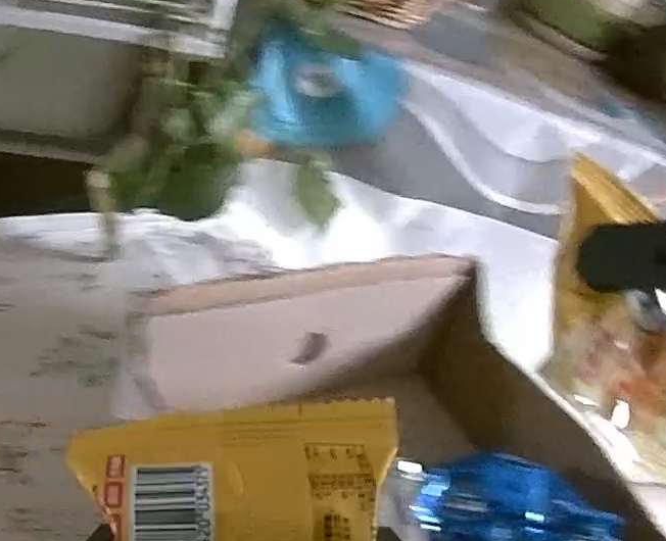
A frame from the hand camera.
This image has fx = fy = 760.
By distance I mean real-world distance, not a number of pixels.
- Next, the distance between point 148,266 and point 436,102.
- 0.229 m
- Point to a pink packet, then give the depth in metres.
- This photo doesn't show any pink packet.
- Find the depth of point 128,495.
- About 0.128 m from the camera.
